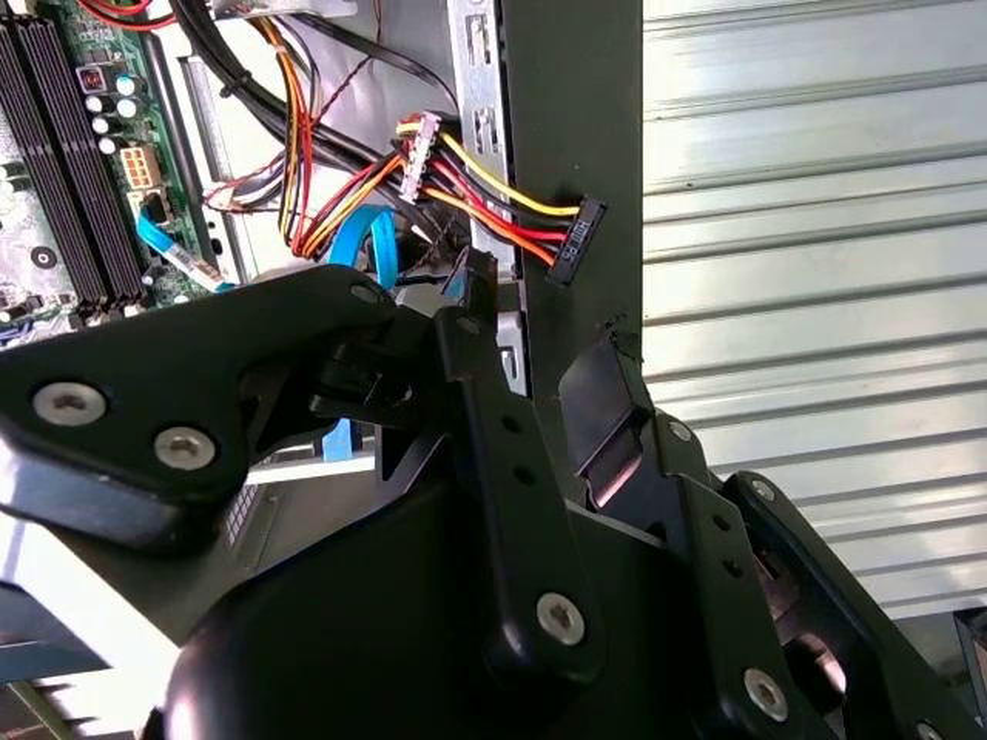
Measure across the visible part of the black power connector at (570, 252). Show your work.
Physical span: about 2.4 cm
Opposite edges: (556, 282), (597, 201)
Apparent span = sqrt((597 - 556)^2 + (282 - 201)^2) = 91 px
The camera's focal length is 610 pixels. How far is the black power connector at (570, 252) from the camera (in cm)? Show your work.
Depth = focal length * physical span / apparent span = 610 * 2.4 / 91 = 16.1 cm
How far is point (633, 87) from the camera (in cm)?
16.4
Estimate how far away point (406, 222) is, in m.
0.326
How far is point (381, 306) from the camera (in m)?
0.110
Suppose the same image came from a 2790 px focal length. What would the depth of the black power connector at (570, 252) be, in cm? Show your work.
Depth = focal length * physical span / apparent span = 2790 * 2.4 / 91 = 73.6 cm
